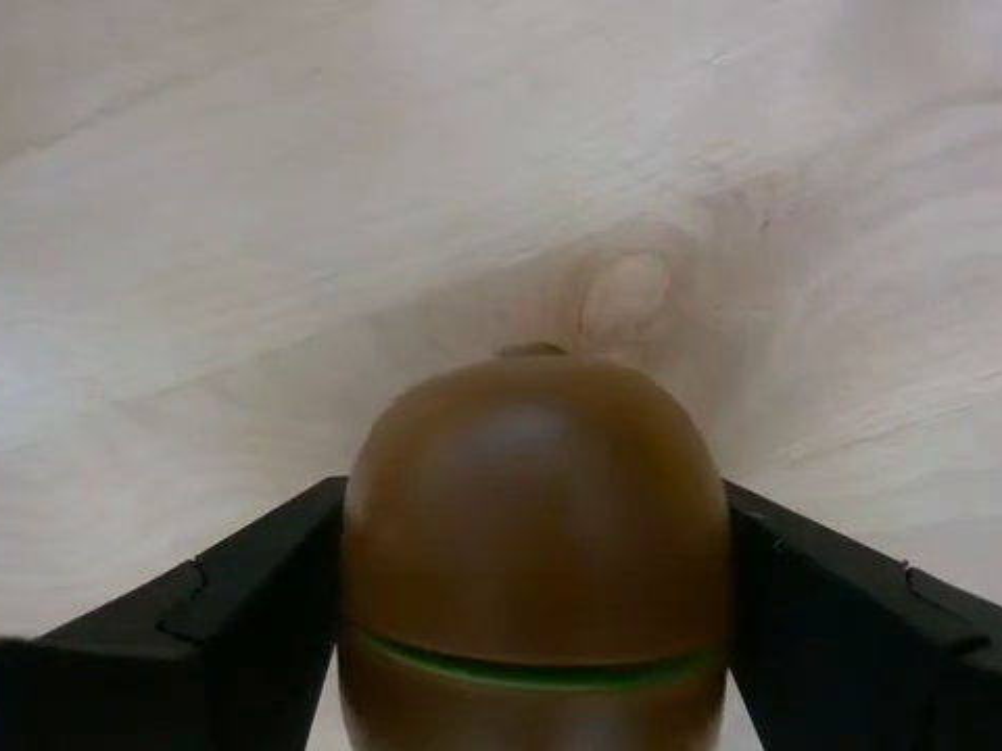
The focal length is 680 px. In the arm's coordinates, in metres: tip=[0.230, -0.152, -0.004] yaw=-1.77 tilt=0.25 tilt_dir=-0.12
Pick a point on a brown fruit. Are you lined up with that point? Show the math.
Brown fruit: pixel (535, 547)
Where the gripper would land: (507, 500)
Gap right in the image ≈ 0.001 m
Gap up in the image ≈ 0.003 m
Image right, in the arm's axes = (cos(yaw), sin(yaw)) = (cos(-1.77), sin(-1.77)) = (-0.198, -0.980)
Image up, in the arm's axes = (-sin(yaw), cos(yaw)) = (0.980, -0.198)
Move = gap right × image right + gap up × image up = 0.001 × (-0.198, -0.980) + 0.003 × (0.980, -0.198) = (0.003, -0.002) m
Goal = tip + move = (0.230, -0.152) + (0.003, -0.002) = (0.233, -0.154) m
Length of the move = √(0.003² + (-0.002)²) = 0.004 m
Lined up (within 0.02 m)? 0.004 < 0.02, so yes
